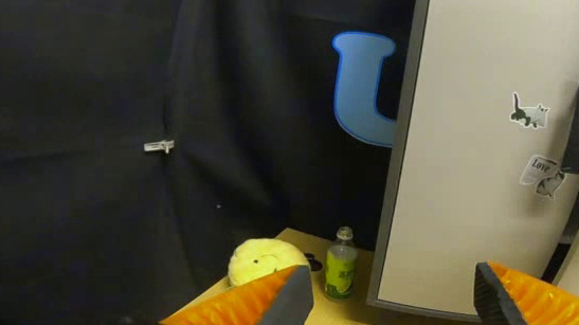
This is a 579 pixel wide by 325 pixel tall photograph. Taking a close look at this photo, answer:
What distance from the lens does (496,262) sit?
1.426 feet

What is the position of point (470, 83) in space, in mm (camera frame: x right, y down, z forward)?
(225, -111, 369)

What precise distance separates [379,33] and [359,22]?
0.062m

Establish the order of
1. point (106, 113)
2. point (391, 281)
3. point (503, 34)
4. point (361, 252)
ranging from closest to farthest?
point (503, 34) < point (391, 281) < point (106, 113) < point (361, 252)

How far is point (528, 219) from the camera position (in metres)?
0.388

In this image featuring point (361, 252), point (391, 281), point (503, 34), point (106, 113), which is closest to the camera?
point (503, 34)

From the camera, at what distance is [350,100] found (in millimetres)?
856

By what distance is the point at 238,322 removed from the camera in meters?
0.111

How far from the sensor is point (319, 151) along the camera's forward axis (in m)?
0.946

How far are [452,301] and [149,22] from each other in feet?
3.271

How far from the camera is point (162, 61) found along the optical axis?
88.3cm

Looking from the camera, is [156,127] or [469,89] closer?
[469,89]

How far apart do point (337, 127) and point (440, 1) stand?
56.5cm

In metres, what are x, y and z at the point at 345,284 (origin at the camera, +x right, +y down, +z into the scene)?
(0.108, 0.316, 0.720)

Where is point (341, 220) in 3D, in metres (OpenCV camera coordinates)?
(0.149, 0.201, 1.005)

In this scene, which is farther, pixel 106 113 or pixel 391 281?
pixel 106 113

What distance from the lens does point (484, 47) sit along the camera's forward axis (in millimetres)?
345

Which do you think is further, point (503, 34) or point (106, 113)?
point (106, 113)

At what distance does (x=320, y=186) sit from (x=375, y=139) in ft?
0.778

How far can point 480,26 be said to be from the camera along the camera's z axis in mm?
339

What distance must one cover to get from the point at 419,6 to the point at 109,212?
928mm

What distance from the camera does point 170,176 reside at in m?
1.037

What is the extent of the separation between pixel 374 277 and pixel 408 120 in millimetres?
323
